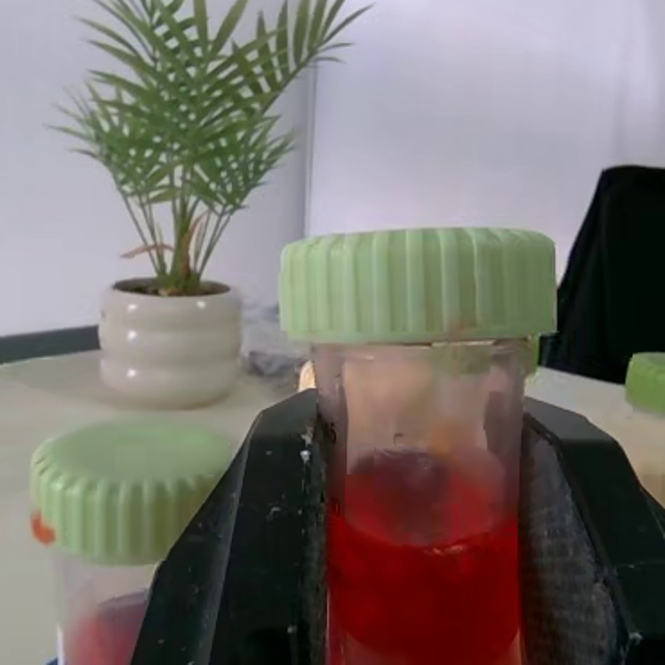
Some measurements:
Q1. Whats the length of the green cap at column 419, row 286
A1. 3.2 cm

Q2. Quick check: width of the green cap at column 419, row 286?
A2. 1.2 cm

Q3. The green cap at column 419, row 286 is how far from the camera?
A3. 7.3 cm

